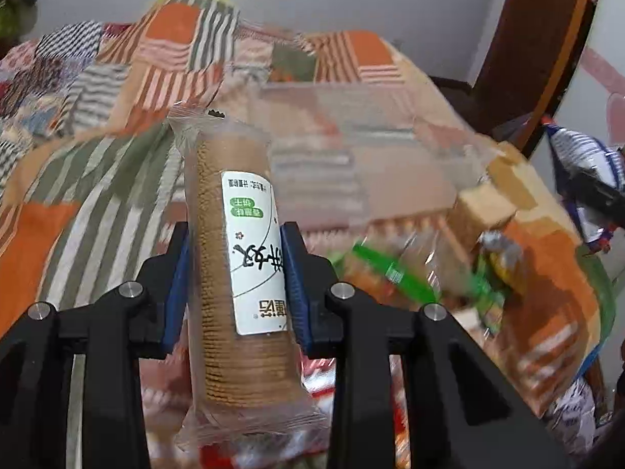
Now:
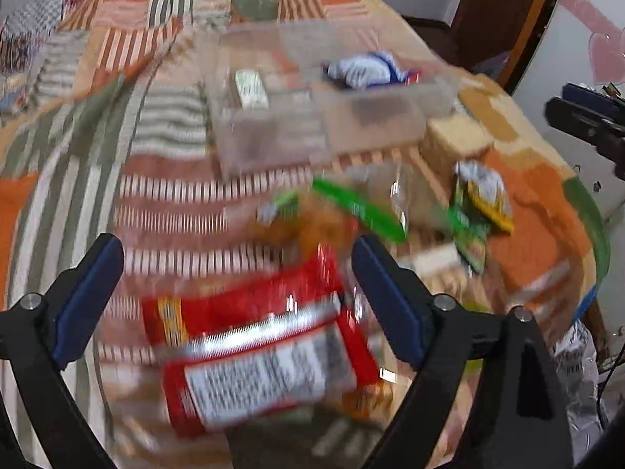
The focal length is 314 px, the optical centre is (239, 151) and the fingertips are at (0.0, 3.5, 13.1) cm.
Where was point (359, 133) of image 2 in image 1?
[394, 200]
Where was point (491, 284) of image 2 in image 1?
[504, 345]
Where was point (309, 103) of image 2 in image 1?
[347, 167]
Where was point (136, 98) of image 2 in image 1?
[179, 144]
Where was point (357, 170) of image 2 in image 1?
[395, 237]
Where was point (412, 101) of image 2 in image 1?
[443, 171]
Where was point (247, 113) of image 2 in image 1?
[288, 171]
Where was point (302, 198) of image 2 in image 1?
[343, 261]
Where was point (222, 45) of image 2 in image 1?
[263, 99]
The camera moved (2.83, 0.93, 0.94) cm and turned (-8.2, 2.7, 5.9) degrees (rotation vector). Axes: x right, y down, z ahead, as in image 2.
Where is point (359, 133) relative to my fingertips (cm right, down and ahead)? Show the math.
In image 1: (394, 200)
Lens distortion: too large to triangulate
Estimated depth ≈ 27.2 cm
Right of the camera ≈ 11.0 cm
Down from the camera ≈ -1.6 cm
From the fingertips = (right, down, depth) − fingertips = (11.0, -1.6, 27.2) − (0.0, 3.5, 13.1) = (11.0, -5.1, 14.1) cm
Would the fingertips close on that exact spot? no
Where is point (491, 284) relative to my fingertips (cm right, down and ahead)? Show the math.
In image 1: (504, 345)
Lens distortion: too large to triangulate
Estimated depth ≈ 17.1 cm
Right of the camera ≈ 20.1 cm
Down from the camera ≈ 10.6 cm
From the fingertips = (right, down, depth) − fingertips = (20.1, 10.6, 17.1) − (0.0, 3.5, 13.1) = (20.1, 7.1, 4.0) cm
Would the fingertips close on that exact spot? no
